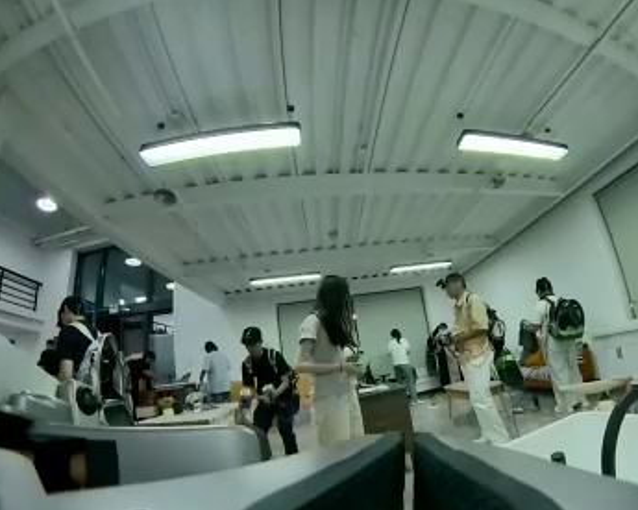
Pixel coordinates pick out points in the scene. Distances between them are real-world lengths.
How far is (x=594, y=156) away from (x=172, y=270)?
238.30 inches

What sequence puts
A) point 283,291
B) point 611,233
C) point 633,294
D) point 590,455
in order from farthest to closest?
1. point 283,291
2. point 611,233
3. point 633,294
4. point 590,455

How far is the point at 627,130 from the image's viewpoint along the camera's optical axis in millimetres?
1751

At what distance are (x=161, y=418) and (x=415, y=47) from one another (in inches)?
141.38

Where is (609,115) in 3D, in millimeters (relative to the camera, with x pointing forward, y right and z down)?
(1746, 2751, -1605)

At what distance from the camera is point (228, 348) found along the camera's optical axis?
5593 mm

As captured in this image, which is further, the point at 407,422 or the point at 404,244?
the point at 404,244

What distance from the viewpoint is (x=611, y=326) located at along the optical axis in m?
2.192

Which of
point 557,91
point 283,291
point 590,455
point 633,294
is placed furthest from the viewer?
point 283,291

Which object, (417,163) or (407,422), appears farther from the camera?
(417,163)

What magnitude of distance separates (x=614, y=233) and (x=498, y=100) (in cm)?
235.6

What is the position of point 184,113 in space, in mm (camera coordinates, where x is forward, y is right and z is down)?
(2130, -1076, -1082)

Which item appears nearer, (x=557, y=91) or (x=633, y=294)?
(x=557, y=91)

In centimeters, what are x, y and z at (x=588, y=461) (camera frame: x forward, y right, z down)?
(60.0, 105.8, 85.4)

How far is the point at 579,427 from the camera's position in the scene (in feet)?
2.323

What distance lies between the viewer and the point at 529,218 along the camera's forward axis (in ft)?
11.763

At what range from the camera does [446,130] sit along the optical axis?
233.2 centimetres

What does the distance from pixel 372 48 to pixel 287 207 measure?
83.75 inches

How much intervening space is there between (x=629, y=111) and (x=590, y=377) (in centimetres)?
338.0

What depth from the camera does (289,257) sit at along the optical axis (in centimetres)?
475.0

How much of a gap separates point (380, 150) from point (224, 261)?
126.80 inches

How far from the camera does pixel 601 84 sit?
4.875 feet

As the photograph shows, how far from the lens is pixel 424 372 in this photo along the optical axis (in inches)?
178.00
